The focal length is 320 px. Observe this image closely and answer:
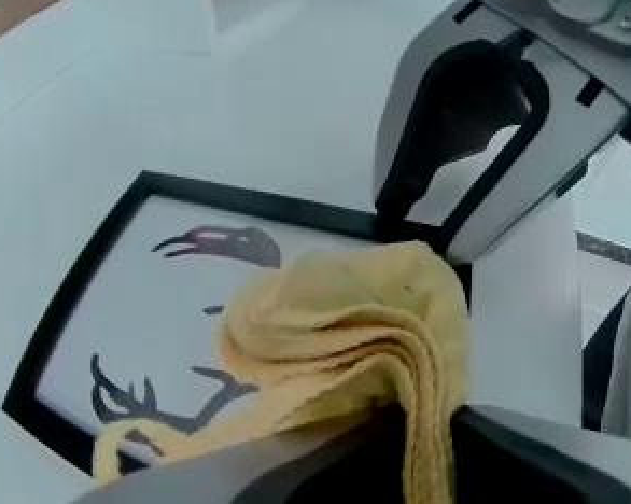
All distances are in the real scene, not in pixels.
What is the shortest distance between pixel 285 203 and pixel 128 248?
8.7 centimetres

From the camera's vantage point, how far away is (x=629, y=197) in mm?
752

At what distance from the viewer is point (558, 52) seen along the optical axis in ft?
0.30

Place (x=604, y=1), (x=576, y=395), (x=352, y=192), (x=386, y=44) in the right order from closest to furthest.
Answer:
(x=604, y=1), (x=576, y=395), (x=352, y=192), (x=386, y=44)

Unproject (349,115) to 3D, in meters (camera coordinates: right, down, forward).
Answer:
(0.023, -0.106, 0.242)

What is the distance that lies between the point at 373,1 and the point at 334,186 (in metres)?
0.43

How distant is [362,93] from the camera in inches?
10.29

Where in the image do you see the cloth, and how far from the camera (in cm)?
(345, 337), 10.5 cm

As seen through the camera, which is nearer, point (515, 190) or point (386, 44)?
point (515, 190)

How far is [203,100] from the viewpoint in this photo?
10.81 inches

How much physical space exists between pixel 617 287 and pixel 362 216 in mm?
1259

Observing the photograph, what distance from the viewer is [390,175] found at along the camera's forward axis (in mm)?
146

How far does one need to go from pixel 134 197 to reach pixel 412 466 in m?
0.20

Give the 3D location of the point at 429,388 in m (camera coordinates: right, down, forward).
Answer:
(0.034, 0.044, 0.094)

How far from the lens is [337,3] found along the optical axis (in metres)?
0.43

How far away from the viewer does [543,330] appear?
0.422ft

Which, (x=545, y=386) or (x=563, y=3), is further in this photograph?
(x=545, y=386)

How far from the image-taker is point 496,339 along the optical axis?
0.428 feet
